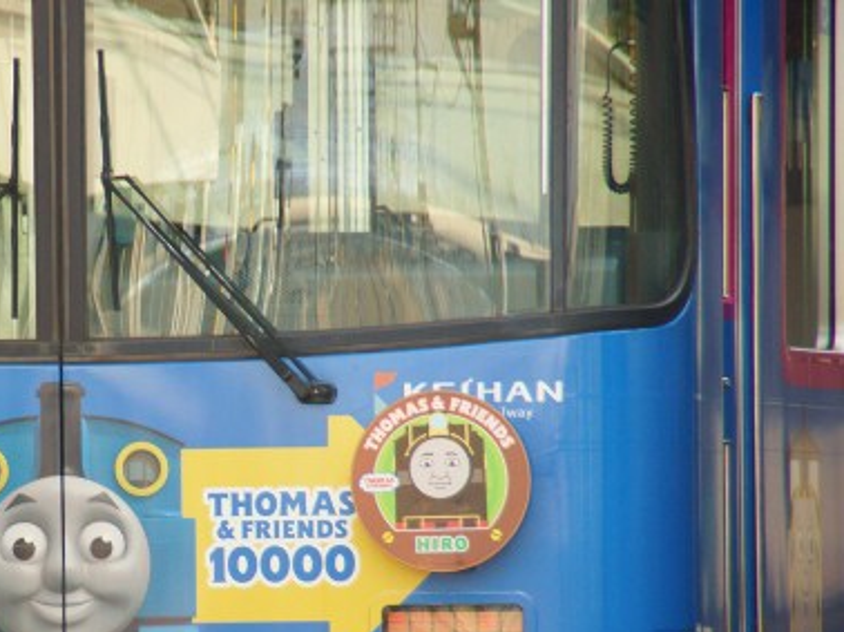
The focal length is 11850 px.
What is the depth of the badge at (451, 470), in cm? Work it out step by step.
Edges: (440, 389), (440, 573)
Actual size ≈ 40.4 cm
Size in pixels = 573 - 389 = 184 px
Distance = focal length · actual size / size in pixels = 11850 · 40.4 / 184 = 2601.8 cm
